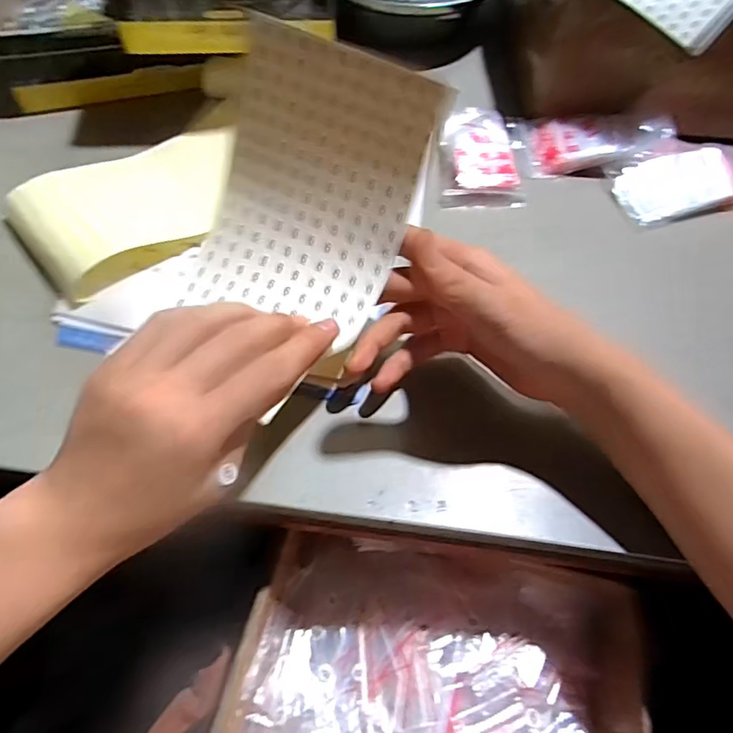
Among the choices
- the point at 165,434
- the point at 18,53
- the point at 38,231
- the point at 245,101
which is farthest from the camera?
the point at 18,53

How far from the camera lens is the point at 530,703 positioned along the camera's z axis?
37.3cm

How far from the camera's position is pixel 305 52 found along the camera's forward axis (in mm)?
271

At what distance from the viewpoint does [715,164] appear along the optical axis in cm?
45.4

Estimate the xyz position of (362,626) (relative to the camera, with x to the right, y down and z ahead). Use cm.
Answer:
(-0.3, 18.3, 39.4)

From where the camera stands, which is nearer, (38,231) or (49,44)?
(38,231)

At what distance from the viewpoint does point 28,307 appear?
378mm

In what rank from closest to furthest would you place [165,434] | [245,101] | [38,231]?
[165,434] < [245,101] < [38,231]

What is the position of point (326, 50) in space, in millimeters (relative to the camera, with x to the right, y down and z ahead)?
(-22, -177, 268)

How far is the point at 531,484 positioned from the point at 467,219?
0.23 m

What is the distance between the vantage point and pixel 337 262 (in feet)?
1.06

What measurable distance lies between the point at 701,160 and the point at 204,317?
1.545 ft

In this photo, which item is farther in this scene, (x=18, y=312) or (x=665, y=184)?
(x=665, y=184)

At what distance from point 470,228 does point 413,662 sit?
1.095 ft

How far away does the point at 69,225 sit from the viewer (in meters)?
0.36

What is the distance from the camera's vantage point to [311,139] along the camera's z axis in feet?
0.98

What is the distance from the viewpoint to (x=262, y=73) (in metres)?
0.28

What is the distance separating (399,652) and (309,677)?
0.208 feet

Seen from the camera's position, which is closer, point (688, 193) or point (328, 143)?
point (328, 143)

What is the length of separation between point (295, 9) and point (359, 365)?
29.4 centimetres

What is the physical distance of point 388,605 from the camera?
0.41m

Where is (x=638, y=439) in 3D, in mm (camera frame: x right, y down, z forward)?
(145, 37, 278)

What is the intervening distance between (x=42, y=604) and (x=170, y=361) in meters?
0.12
